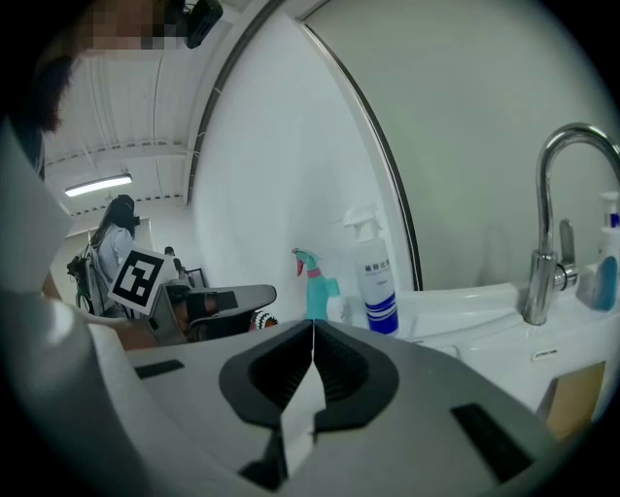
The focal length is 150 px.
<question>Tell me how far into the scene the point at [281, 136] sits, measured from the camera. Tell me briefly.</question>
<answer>Seen from the camera, the point at [281, 136] lies at a depth of 453 mm.</answer>
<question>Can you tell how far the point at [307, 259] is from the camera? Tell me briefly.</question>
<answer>The depth of the point at [307, 259] is 330 mm.</answer>
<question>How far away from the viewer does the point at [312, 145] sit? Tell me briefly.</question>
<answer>From where the picture was taken, the point at [312, 145] is about 374 mm away.</answer>
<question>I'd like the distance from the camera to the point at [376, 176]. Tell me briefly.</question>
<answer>The range from the camera to the point at [376, 176] is 288 mm.</answer>
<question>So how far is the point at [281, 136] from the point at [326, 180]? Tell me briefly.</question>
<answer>The point at [281, 136] and the point at [326, 180] sit about 282 mm from each other.</answer>
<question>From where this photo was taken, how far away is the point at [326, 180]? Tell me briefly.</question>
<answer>Measured from the camera, the point at [326, 180] is 369 mm away.</answer>
